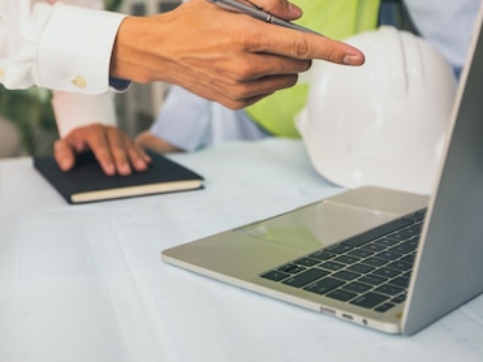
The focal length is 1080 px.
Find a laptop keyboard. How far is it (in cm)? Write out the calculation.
Pixel: (359, 266)
Opposite edges: (261, 276), (417, 248)
Apparent size = √((417 - 261)² + (276 - 248)²) = 158 px
Physical size ≈ 14.3 cm
Depth = focal length · physical size / apparent size = 1080 · 14.3 / 158 = 97.7 cm
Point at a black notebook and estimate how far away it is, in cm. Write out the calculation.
Pixel: (116, 185)
Opposite edges: (35, 168), (202, 180)
Apparent size = √((202 - 35)² + (180 - 168)²) = 167 px
Physical size ≈ 19.9 cm
Depth = focal length · physical size / apparent size = 1080 · 19.9 / 167 = 128.7 cm
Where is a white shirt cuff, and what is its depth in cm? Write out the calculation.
Pixel: (77, 50)
Opposite edges: (63, 90), (91, 9)
Apparent size = √((91 - 63)² + (90 - 9)²) = 86 px
Physical size ≈ 8.9 cm
Depth = focal length · physical size / apparent size = 1080 · 8.9 / 86 = 111.8 cm
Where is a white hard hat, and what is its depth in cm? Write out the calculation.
Pixel: (380, 113)
Opposite edges: (337, 184), (425, 39)
Apparent size = √((425 - 337)² + (184 - 39)²) = 170 px
Physical size ≈ 20.5 cm
Depth = focal length · physical size / apparent size = 1080 · 20.5 / 170 = 130.2 cm
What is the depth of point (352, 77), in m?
1.329
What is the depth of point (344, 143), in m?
1.318
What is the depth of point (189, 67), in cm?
108.0
